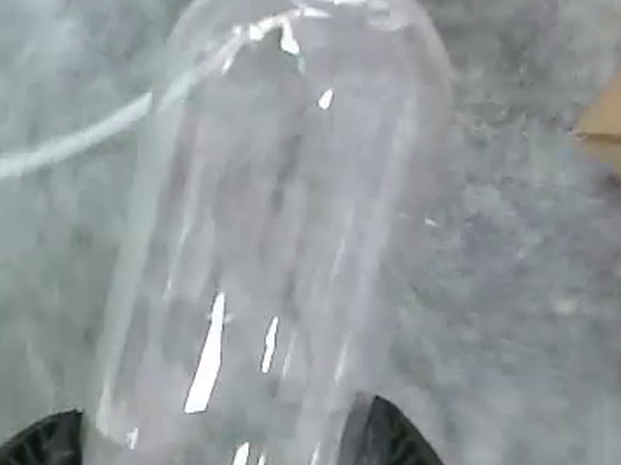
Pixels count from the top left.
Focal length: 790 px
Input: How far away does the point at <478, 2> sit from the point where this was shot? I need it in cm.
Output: 17
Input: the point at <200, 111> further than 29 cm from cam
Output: no
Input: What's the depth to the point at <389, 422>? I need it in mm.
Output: 128
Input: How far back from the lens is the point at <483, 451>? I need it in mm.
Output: 190
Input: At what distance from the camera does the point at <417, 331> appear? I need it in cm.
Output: 18
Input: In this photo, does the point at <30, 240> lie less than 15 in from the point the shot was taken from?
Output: yes
